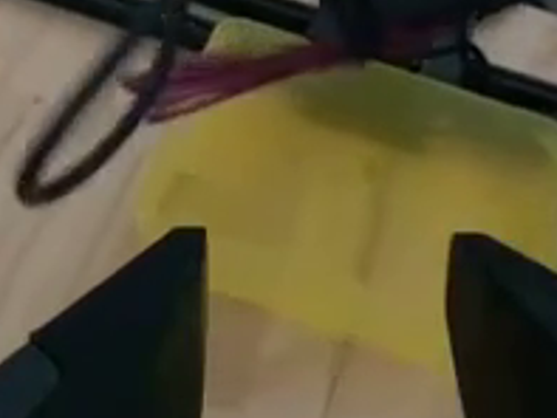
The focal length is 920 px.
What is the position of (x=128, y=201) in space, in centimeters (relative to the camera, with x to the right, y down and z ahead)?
(-10.0, -0.6, 61.2)

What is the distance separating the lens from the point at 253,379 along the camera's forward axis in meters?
0.55

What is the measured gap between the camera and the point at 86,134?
64.1 centimetres

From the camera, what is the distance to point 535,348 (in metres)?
0.08

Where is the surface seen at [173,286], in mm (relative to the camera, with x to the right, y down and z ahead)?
(-10, 7, 88)

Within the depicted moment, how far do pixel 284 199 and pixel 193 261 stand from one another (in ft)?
1.77

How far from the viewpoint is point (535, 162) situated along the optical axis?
65.5 centimetres

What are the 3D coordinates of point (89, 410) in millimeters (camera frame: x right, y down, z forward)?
(-13, 14, 65)

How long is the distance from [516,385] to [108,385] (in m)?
0.04

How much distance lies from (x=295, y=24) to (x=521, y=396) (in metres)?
0.67

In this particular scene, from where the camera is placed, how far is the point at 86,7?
70.9cm

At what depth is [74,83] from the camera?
666 mm

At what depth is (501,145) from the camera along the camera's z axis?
660mm

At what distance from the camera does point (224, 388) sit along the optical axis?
1.787 feet

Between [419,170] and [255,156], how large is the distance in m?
0.12

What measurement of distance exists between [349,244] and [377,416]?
12.1cm

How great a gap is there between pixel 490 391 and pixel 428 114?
0.58m

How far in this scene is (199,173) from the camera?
25.07 inches
